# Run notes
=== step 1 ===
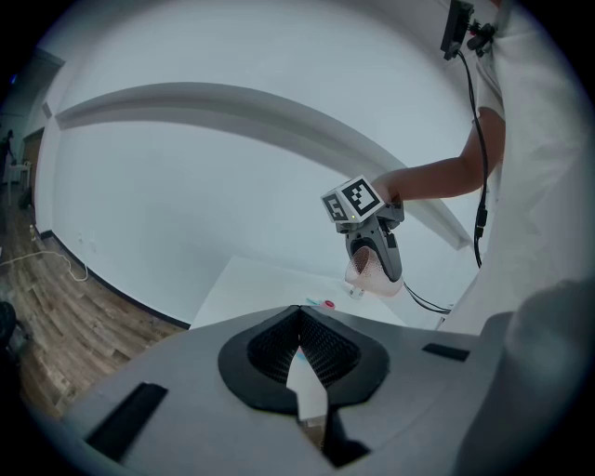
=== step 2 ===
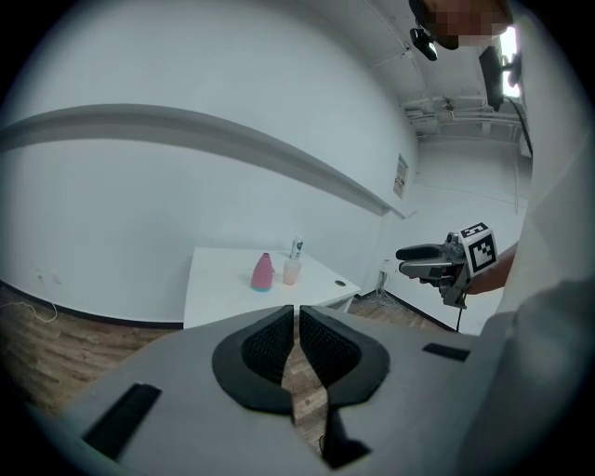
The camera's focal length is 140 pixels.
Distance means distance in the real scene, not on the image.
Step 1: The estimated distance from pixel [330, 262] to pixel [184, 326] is 1.204 m.
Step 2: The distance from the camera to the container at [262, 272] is 0.517 m.
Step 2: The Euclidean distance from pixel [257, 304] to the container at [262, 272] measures 0.119 m.
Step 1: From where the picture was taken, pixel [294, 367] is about 0.238 m away.
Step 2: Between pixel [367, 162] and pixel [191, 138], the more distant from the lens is pixel [367, 162].
